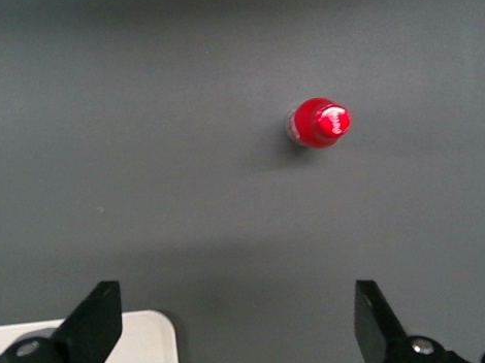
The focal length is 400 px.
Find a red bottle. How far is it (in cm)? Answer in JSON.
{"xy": [319, 122], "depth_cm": 36.0}
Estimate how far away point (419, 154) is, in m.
0.515
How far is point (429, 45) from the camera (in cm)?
50.8
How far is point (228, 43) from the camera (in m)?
0.499
